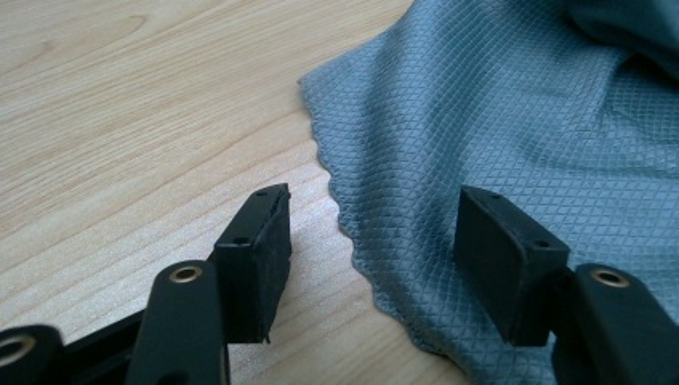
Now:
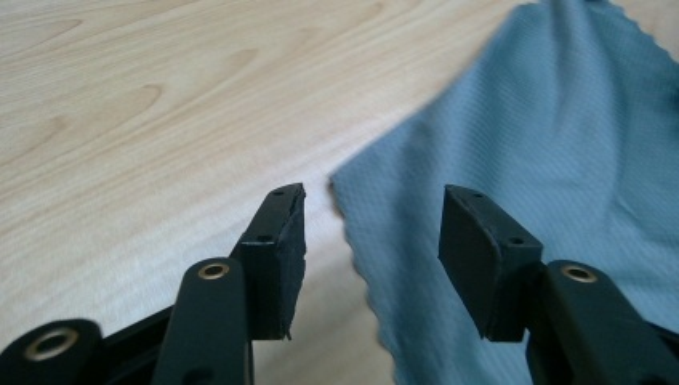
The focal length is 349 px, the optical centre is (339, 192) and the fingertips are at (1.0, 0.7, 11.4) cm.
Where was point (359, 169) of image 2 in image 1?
[330, 73]
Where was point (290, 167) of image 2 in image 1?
[262, 75]
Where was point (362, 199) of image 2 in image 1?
[333, 101]
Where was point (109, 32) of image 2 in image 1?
out of view
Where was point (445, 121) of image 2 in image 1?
[416, 40]
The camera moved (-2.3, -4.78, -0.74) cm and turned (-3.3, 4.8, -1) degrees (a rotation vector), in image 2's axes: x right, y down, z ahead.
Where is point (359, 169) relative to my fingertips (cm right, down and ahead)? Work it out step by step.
Match in image 1: (330, 73)
Lens distortion: small
With the camera's turn undone = (330, 73) rotated by (3.3, -4.8, 1) degrees = (302, 49)
Disparity in y = 49 - 169 = -120 px
Pixels from centre = 49 - 192 = -143 px
Depth = (focal length × move down - pixels from centre × move ahead) / disparity = (349 × (-4.78) - (-143) × (-0.74)) / (-120) = (-1668.22 - 105.82) / (-120) = -1774.04 / (-120) = 14.8 cm
Right of the camera = (x - centre x) × depth / focal length = (359 - 339) × 14.8 / 349 = 0.8 cm
Down from the camera = (y - centre y) × depth / focal length = (169 - 192) × 14.8 / 349 = -1.0 cm
Offset = (right, down, depth) - fingertips = (0.8, -1.0, 14.8) - (1.0, 0.7, 11.4) = (-0.2, -1.7, 3.4) cm
Would closing now pinch that exact spot? no
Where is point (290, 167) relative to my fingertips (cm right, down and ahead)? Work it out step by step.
Match in image 1: (262, 75)
Lens distortion: small
With the camera's turn undone = (262, 75) rotated by (3.3, -4.8, 1) degrees = (231, 48)
Disparity in y = 48 - 167 = -119 px
Pixels from centre = 48 - 192 = -144 px
Depth = (focal length × move down - pixels from centre × move ahead) / disparity = (349 × (-4.78) - (-144) × (-0.74)) / (-119) = (-1668.22 - 106.56) / (-119) = -1774.78 / (-119) = 14.9 cm
Right of the camera = (x - centre x) × depth / focal length = (290 - 339) × 14.9 / 349 = -2.1 cm
Down from the camera = (y - centre y) × depth / focal length = (167 - 192) × 14.9 / 349 = -1.1 cm
Offset = (right, down, depth) - fingertips = (-2.1, -1.1, 14.9) - (1.0, 0.7, 11.4) = (-3.1, -1.8, 3.5) cm
Would closing now pinch that exact spot? no
